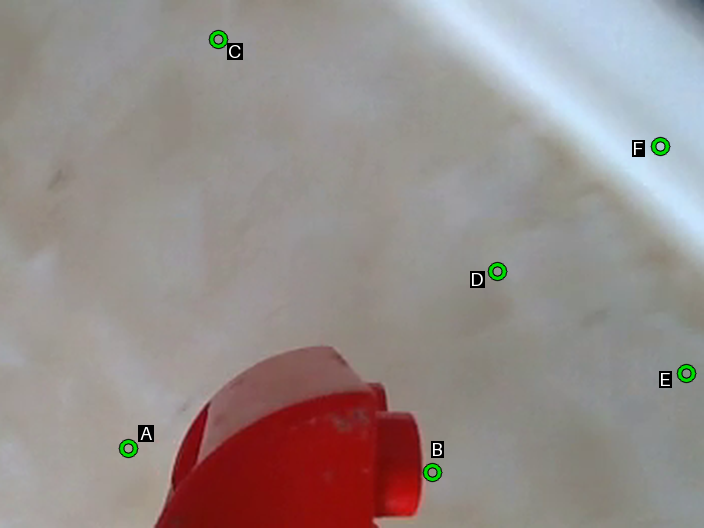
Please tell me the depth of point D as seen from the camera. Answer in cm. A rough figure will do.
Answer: 18
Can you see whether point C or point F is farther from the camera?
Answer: point C
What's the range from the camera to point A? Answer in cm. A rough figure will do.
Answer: 17
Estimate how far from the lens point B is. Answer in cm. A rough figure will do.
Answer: 17
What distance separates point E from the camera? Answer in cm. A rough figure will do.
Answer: 18
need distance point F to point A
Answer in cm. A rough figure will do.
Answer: 12
